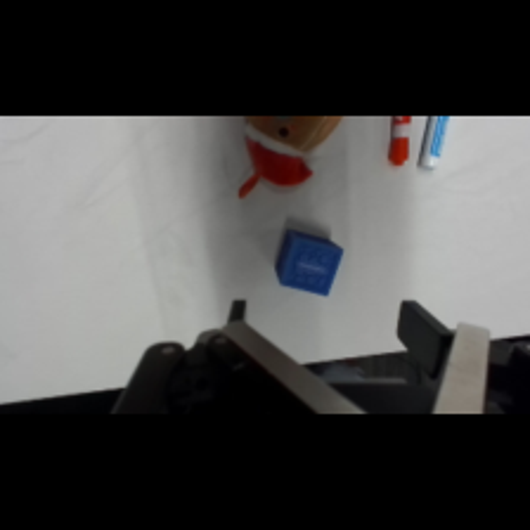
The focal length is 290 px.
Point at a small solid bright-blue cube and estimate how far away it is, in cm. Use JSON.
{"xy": [311, 263], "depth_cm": 30.0}
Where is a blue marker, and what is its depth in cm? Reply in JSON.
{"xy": [434, 152], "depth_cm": 30.9}
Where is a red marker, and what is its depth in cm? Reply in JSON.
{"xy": [398, 154], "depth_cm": 31.0}
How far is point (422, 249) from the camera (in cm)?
35.6
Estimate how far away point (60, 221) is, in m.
0.323
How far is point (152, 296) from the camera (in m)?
0.354
